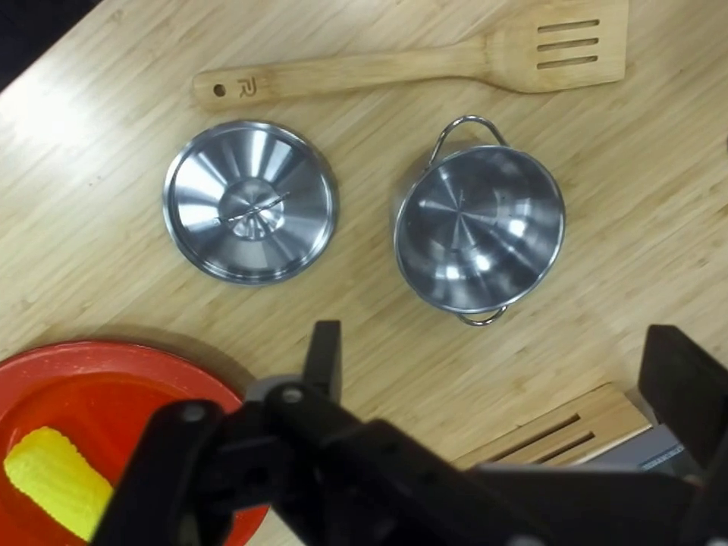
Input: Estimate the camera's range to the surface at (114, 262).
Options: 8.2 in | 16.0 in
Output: 16.0 in
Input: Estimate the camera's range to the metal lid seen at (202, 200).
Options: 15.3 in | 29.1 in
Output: 15.3 in
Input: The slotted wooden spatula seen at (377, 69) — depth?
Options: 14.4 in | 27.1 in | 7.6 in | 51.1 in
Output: 14.4 in
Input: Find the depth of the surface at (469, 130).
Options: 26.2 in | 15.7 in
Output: 15.7 in
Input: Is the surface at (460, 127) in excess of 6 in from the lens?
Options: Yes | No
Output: Yes
